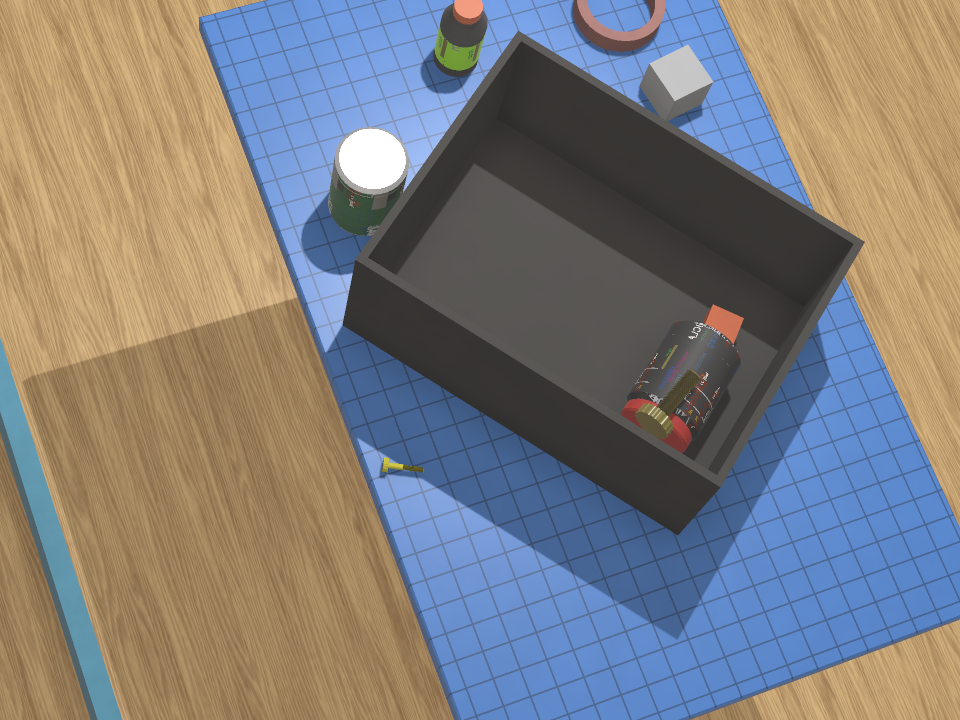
The can at (366,179) — depth? In metres, please. ~1.93 m.
Assess if the spot at (914,361) is at a larger distance from the camera than the jar at (669,368). Yes.
Give the 3D distance separating the cube at (676,83) and the can at (366,179). In metres, please. ~0.37 m.
the depth at the cube at (676,83)? In metres, please. ~2.09 m.
How far away from the viewer does the bolt at (668,404) sit? In metres, please. ~1.90 m.
